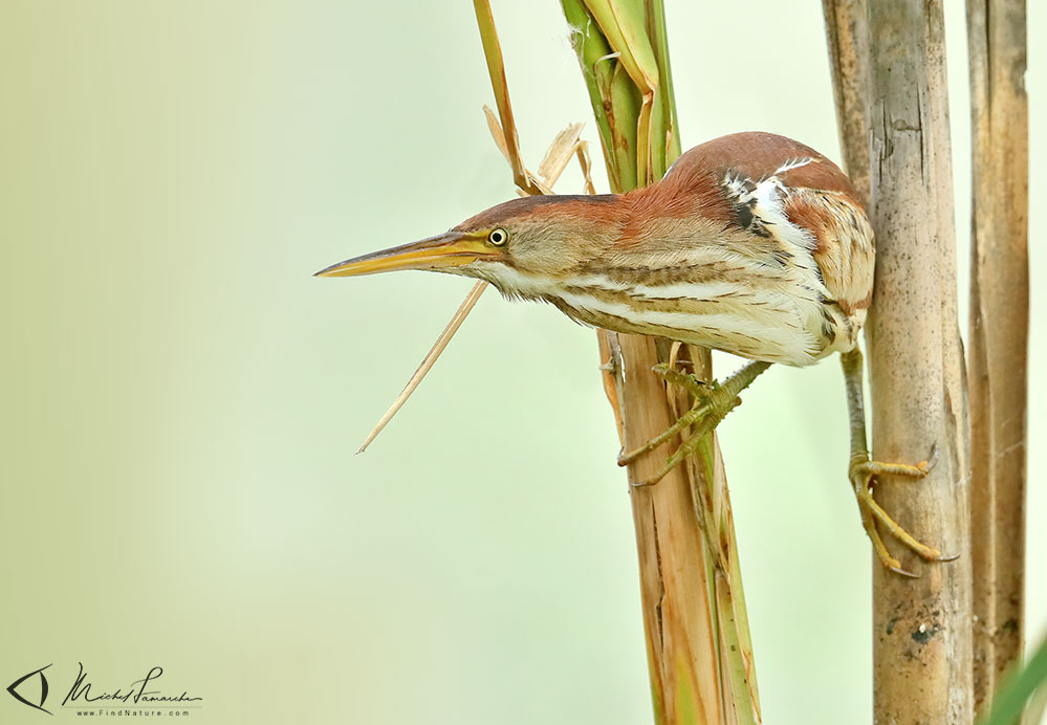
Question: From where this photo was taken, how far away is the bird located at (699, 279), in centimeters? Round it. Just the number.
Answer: 42

